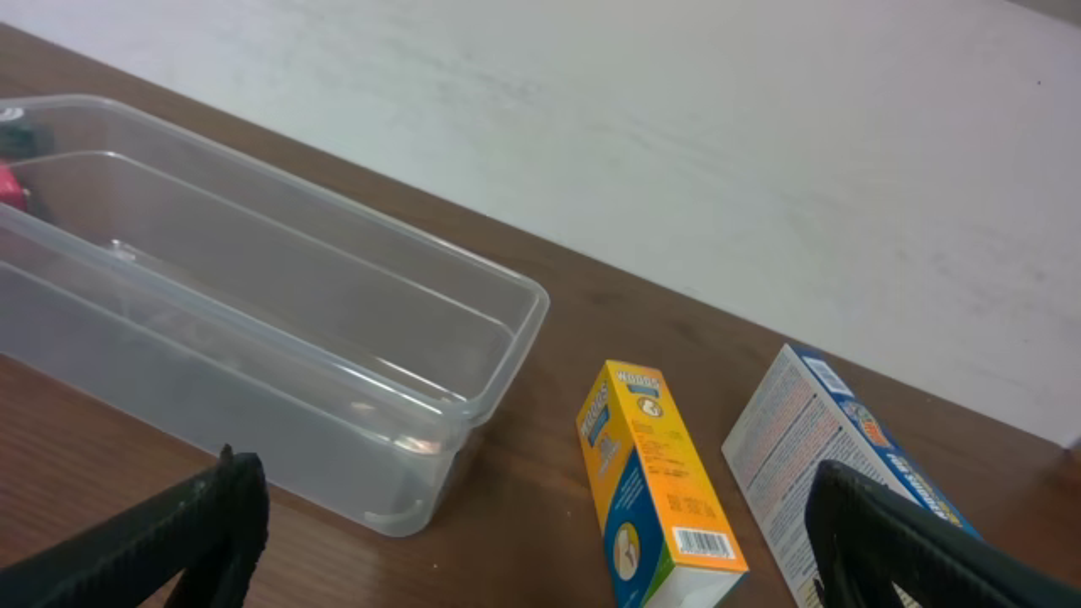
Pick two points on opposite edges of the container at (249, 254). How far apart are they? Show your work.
Actual size ≈ 15.8 cm
Edges: (172, 432), (288, 174)
Size in the image = √((288 − 172)² + (432 − 174)²) = 283 px
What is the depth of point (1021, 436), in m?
0.59
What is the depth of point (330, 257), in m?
0.34
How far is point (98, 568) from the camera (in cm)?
6.0
